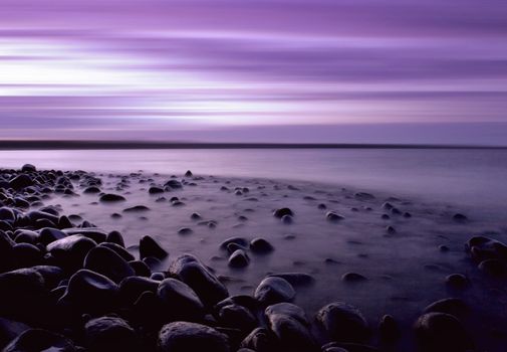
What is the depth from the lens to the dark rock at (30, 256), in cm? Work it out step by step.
Edges: (14, 255), (43, 255)
True span parallel to the image plane ≈ 23.2 cm
Span in the image = 43 - 14 = 29 px
Focal length ≈ 440 px
Distance from the camera = focal length * true span / span in the image = 440 * 23.2 / 29 = 352.0 cm
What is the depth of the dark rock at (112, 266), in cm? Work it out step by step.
Edges: (87, 252), (135, 274)
True span parallel to the image plane ≈ 38.7 cm
Span in the image = sqrt((135 - 87)^2 + (274 - 252)^2) = 53 px
Distance from the camera = focal length * true span / span in the image = 440 * 38.7 / 53 = 321.3 cm
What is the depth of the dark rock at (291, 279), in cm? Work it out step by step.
Edges: (269, 276), (312, 276)
True span parallel to the image plane ≈ 36.3 cm
Span in the image = 312 - 269 = 43 px
Distance from the camera = focal length * true span / span in the image = 440 * 36.3 / 43 = 371.4 cm
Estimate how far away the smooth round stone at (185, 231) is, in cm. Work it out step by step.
Edges: (177, 231), (192, 231)
True span parallel to the image plane ≈ 19.3 cm
Span in the image = 192 - 177 = 15 px
Distance from the camera = focal length * true span / span in the image = 440 * 19.3 / 15 = 566.1 cm
